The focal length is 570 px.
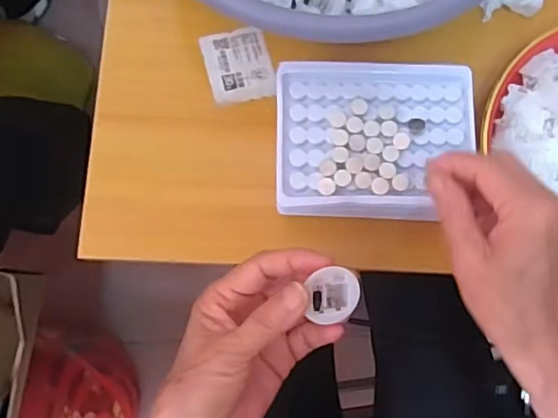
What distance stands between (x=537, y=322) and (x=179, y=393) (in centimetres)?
18.5

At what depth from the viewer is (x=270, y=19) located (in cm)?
38.0

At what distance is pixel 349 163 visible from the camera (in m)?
0.36

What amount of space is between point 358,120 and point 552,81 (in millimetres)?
160

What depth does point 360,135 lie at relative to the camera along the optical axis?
1.207 feet

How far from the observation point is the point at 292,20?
382 millimetres

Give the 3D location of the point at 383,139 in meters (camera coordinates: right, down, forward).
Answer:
(0.070, -0.045, 0.366)

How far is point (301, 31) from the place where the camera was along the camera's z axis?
386mm

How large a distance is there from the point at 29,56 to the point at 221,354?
0.71 meters

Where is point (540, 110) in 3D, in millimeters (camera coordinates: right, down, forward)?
(197, -75, 402)

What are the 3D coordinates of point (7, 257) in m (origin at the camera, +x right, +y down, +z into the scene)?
(-0.331, 0.064, 0.798)

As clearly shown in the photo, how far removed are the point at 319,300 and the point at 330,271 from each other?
17 millimetres

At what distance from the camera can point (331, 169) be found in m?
0.36

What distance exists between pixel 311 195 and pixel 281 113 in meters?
0.06

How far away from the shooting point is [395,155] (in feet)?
1.19

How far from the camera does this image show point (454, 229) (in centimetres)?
29.9

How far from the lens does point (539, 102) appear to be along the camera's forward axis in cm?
40.4
